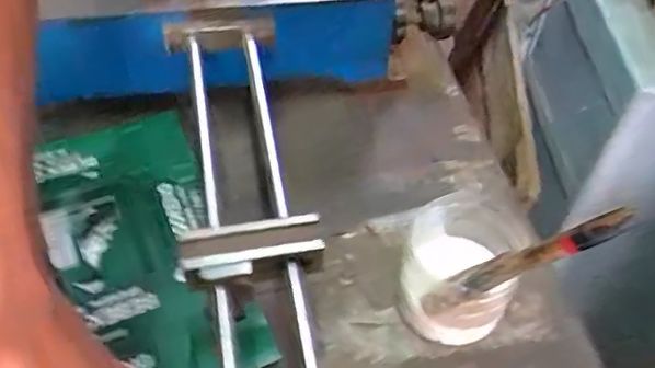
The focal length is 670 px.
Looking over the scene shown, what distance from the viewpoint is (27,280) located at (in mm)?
325

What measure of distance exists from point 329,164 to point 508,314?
267 millimetres

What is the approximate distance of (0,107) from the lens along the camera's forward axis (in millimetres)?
326

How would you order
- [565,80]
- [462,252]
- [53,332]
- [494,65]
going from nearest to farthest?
1. [53,332]
2. [462,252]
3. [565,80]
4. [494,65]

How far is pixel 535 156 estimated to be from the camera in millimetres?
846

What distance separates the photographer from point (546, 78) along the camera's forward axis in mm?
835

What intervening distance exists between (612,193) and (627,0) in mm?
268

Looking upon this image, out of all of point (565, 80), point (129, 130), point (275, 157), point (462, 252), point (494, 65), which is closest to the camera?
point (275, 157)

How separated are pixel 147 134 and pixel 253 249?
245mm

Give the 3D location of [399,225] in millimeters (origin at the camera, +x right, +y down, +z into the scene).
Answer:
(61, 35, 570)

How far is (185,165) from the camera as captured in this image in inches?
24.15

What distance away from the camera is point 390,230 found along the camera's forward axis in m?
0.575

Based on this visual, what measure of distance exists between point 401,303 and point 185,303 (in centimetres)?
17.4

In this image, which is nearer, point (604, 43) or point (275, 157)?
point (275, 157)

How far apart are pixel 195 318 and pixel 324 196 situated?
23.2 centimetres

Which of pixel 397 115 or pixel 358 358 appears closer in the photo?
pixel 358 358

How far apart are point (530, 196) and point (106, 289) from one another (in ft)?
1.585

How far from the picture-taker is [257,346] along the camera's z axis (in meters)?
0.522

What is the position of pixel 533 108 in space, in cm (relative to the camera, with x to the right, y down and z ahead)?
(26.9, -9.8, 86.9)

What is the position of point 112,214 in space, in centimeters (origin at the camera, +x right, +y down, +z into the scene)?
(-18.7, 2.6, 57.9)

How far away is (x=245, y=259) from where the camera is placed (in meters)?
0.446

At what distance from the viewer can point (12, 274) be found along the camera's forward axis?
12.68 inches
